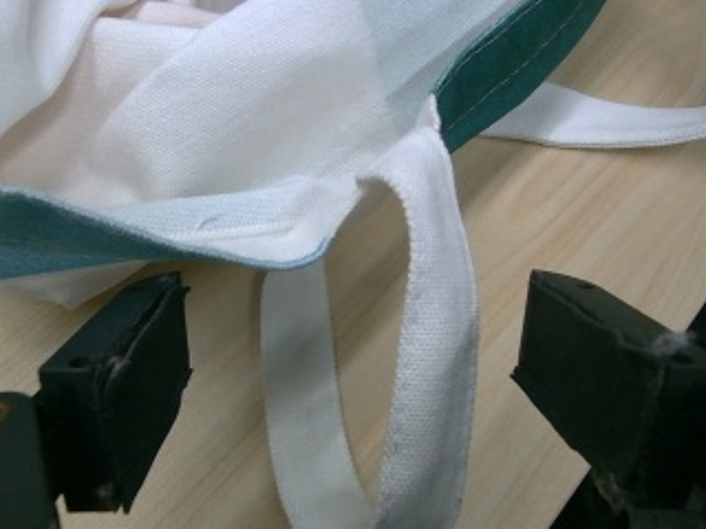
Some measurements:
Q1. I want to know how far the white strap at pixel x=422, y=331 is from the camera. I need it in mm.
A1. 86 millimetres.

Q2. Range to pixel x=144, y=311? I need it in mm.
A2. 78 millimetres.

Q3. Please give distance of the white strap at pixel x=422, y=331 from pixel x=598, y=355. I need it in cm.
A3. 2.8 centimetres.

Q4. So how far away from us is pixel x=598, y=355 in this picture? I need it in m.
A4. 0.078 metres.

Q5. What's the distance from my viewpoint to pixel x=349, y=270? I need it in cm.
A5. 15.9 centimetres.

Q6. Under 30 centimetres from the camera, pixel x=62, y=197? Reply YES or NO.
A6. YES.

